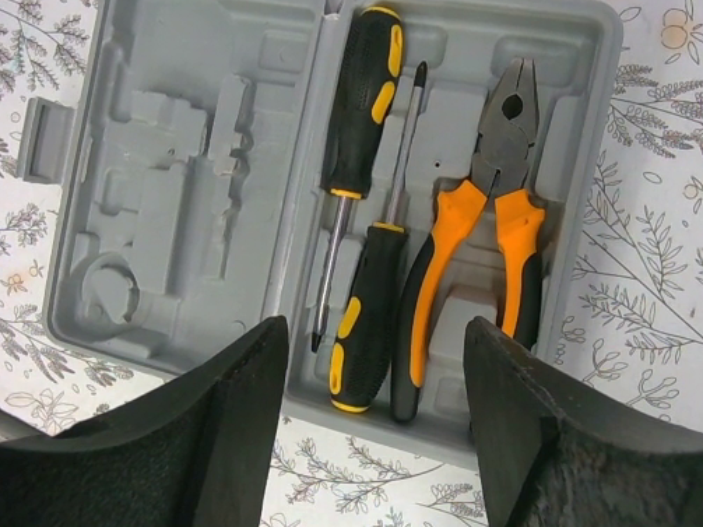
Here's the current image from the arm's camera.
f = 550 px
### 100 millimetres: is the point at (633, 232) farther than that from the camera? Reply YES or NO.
YES.

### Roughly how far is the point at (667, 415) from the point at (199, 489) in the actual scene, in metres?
About 0.219 metres.

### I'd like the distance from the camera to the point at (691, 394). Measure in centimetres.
About 22.5 centimetres.

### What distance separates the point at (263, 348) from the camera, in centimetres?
About 12.2 centimetres.

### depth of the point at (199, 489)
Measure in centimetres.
About 8.0 centimetres.

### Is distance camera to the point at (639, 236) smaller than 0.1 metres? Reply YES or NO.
NO.

